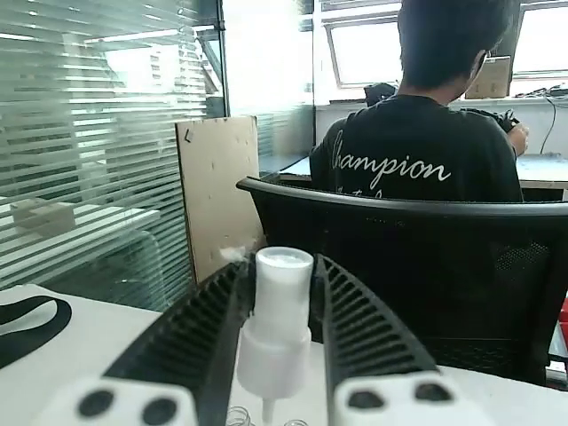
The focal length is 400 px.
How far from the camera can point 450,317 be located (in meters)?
0.656

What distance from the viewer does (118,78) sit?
1.213 m

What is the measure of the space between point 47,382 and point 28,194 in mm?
611

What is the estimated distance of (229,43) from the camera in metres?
1.691

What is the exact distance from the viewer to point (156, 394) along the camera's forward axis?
0.074 m

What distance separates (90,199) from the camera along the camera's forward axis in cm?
114.3

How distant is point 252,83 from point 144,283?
104.6cm

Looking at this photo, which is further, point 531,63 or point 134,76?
point 531,63

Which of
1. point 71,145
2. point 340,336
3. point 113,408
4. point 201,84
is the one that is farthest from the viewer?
point 201,84

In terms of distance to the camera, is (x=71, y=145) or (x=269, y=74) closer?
(x=71, y=145)

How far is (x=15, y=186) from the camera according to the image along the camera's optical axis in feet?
3.120

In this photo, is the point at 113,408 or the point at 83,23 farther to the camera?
the point at 83,23

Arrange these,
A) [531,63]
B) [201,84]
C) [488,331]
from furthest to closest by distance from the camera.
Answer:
[531,63]
[201,84]
[488,331]

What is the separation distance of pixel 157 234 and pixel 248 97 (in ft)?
2.699

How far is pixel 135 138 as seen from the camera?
4.210 ft

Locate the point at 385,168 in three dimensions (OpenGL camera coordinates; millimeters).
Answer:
(191, 91, -806)

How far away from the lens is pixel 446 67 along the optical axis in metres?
0.806

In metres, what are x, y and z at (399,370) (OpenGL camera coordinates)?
(0.023, -0.033, -0.084)

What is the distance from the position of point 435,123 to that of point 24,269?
1003mm

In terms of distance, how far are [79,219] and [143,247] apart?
10.01 inches

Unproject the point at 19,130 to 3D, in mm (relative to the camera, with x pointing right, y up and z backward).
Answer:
(-647, 196, -954)

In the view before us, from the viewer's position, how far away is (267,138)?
2037 mm

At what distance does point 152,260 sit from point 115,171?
32.8cm
